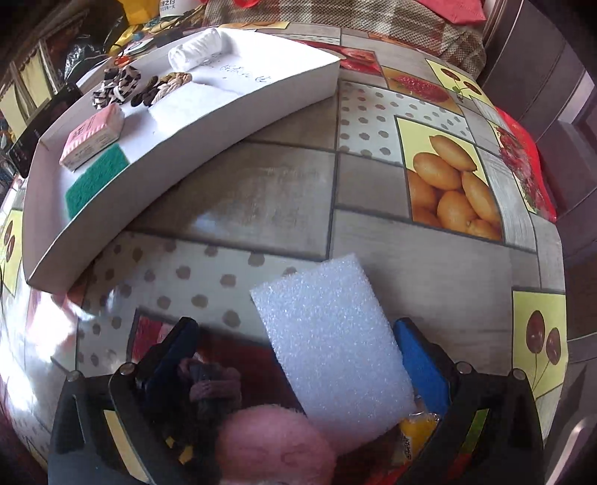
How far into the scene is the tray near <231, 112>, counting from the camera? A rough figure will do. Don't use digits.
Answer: Twelve centimetres.
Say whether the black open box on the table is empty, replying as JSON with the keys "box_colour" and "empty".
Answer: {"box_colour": "white, not black", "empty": false}
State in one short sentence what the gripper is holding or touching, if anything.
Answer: A white foam block is between the gripper's jaws, touching the right one.
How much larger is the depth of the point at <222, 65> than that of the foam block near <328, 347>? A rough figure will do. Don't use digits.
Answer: Eleven centimetres.
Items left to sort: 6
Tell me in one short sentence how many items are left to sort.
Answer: There are 6 items left to sort.
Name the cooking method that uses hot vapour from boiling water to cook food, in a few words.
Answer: Steaming
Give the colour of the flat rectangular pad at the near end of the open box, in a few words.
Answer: Dark green
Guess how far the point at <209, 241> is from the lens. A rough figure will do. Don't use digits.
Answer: Thirteen centimetres.
